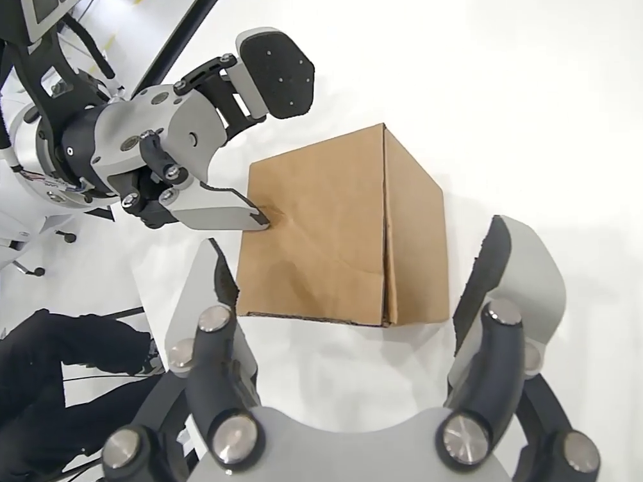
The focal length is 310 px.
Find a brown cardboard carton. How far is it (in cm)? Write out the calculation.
Position in the image: (354, 243)
Edges: (336, 137), (343, 322)
Apparent size = √((343 - 336)² + (322 - 137)²) = 185 px
Actual size ≈ 8.4 cm
Depth = focal length × actual size / apparent size = 310 × 8.4 / 185 = 14.1 cm
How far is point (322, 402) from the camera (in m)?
0.204
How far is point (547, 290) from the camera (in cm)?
7.9
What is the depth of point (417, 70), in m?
0.239
